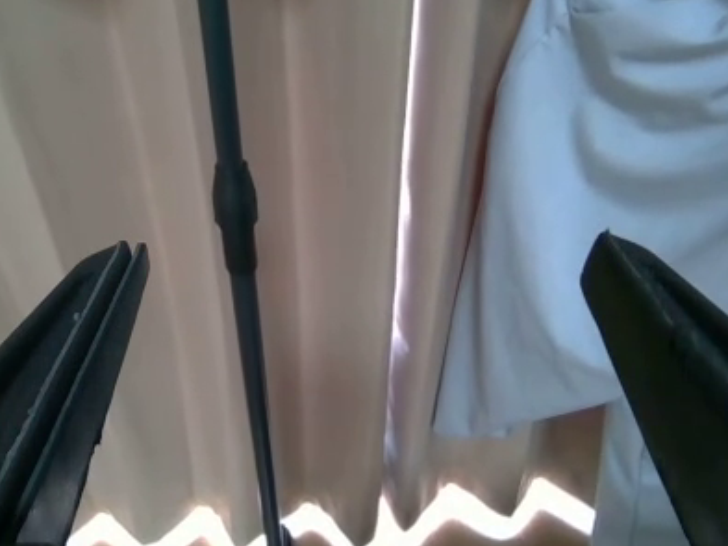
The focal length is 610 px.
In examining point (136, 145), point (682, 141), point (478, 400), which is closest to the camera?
point (682, 141)

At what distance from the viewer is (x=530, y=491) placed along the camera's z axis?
1.135 metres

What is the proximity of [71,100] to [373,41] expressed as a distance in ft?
1.006

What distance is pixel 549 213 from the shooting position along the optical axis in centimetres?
62.2

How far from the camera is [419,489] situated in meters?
1.061

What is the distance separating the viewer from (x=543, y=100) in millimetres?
595

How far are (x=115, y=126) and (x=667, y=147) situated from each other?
1.757ft

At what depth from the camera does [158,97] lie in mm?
602

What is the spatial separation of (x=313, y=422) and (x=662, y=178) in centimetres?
65.9

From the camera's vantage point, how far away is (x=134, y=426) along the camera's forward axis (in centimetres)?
92.4

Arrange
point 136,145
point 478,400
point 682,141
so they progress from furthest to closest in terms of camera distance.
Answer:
1. point 478,400
2. point 136,145
3. point 682,141

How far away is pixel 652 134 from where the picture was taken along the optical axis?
53.4cm

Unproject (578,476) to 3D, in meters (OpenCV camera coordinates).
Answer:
(0.373, 0.357, 1.077)

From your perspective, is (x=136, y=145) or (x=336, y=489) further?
(x=336, y=489)

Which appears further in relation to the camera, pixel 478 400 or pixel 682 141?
pixel 478 400

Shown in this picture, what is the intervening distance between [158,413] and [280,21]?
634mm

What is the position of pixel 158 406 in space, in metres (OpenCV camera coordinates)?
(-0.327, 0.212, 0.932)

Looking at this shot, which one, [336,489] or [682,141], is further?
[336,489]

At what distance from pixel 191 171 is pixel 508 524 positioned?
88.7 cm

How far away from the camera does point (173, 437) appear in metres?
0.993

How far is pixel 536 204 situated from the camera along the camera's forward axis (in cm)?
62.6

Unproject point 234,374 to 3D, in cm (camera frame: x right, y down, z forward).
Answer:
(-18.5, 14.4, 84.0)

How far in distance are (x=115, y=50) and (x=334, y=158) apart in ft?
0.818
